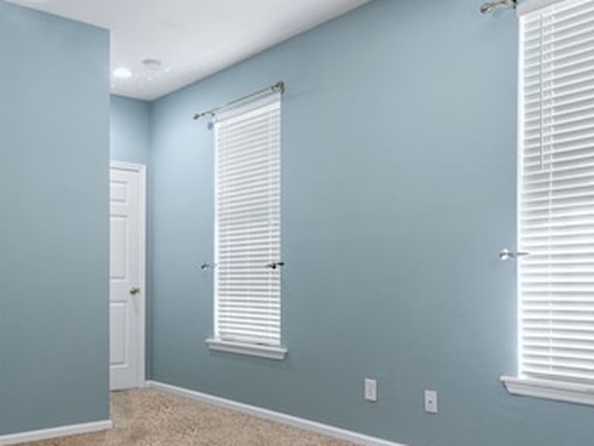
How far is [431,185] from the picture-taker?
3570 millimetres

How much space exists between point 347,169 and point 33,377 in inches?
94.7

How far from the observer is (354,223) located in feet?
13.0

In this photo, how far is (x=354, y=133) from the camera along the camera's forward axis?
399 cm

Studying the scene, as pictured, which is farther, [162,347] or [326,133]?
[162,347]

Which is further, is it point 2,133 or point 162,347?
point 162,347

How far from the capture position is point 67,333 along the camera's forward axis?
3790 mm

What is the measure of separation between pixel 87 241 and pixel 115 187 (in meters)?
1.61

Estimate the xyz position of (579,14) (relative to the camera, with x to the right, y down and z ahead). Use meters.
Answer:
(1.26, -0.94, 3.09)

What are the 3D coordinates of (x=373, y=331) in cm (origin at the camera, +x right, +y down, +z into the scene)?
(45, 67, 378)

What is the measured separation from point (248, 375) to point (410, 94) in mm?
2306

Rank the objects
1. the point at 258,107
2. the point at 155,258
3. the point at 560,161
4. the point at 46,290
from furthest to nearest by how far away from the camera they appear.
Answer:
the point at 155,258, the point at 258,107, the point at 46,290, the point at 560,161

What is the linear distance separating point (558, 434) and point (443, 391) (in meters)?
0.61

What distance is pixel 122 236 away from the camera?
550cm

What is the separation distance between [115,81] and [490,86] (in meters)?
3.14

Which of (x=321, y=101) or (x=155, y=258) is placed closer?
(x=321, y=101)

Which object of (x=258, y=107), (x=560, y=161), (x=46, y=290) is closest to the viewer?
(x=560, y=161)

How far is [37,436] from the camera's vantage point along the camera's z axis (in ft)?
11.7

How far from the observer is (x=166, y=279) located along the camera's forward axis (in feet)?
18.0

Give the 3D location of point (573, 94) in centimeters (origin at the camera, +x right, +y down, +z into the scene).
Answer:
(125, -58, 309)

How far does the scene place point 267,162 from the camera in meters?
4.61

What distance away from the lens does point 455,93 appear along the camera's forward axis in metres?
3.50

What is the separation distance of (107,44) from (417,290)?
2.63 meters
